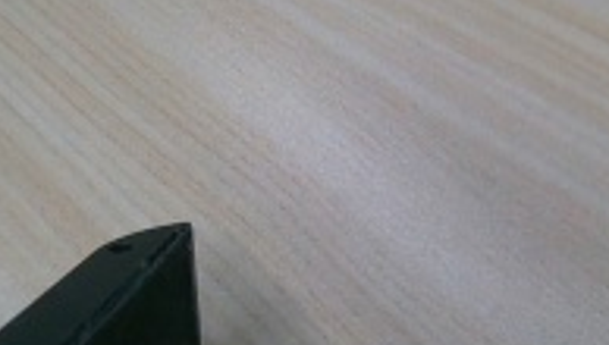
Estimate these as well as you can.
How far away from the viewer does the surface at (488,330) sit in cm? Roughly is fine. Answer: 10 cm
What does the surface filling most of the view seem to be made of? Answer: Light wood or wood-effect laminate
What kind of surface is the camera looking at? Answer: It is looking at a pale, flat surface with a streaky wood grain, like a tabletop.
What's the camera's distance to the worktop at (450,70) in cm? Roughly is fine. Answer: 13 cm
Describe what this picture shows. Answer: A slightly blurry close view of a bare, pale wood-grain surface, with a dark, pointed part, probably of the gripper, poking in at the bottom left.
